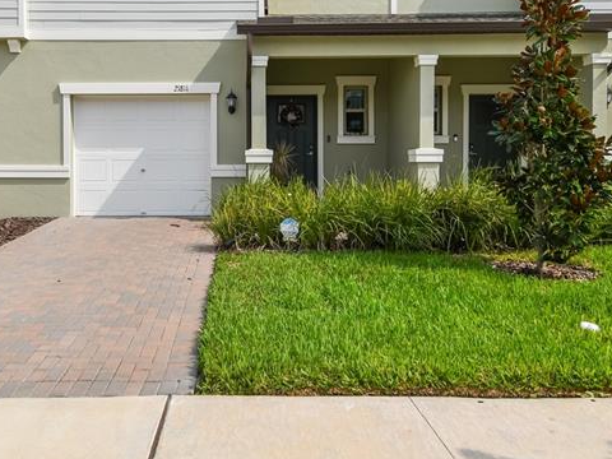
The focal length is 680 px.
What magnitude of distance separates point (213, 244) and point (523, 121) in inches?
182

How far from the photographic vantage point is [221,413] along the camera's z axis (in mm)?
4155

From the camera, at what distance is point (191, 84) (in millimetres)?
12595

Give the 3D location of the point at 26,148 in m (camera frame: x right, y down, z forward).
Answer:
(-5.32, -1.54, 12.47)

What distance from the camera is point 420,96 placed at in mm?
12554

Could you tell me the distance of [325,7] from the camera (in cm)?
1497

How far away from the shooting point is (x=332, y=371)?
472 centimetres

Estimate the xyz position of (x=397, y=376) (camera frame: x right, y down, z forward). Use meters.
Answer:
(0.59, 0.96, 4.68)

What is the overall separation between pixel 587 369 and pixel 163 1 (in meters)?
10.3

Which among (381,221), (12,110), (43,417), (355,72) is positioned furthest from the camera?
(355,72)

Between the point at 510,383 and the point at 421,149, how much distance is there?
26.8 feet

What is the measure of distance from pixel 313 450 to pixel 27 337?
9.63ft

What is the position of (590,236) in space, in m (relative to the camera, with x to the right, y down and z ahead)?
(3.21, 0.05, 8.11)

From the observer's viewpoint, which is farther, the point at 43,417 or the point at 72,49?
the point at 72,49

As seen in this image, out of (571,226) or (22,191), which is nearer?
(571,226)

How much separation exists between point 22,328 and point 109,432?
2349 mm

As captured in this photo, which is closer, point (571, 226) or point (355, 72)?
point (571, 226)

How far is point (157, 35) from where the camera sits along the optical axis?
1250cm

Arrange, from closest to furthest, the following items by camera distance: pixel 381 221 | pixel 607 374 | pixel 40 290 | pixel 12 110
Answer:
pixel 607 374, pixel 40 290, pixel 381 221, pixel 12 110

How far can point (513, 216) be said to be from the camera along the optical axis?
9.37 m

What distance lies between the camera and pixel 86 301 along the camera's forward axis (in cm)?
671

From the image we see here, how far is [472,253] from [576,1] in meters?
3.57

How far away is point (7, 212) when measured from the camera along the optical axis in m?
12.5
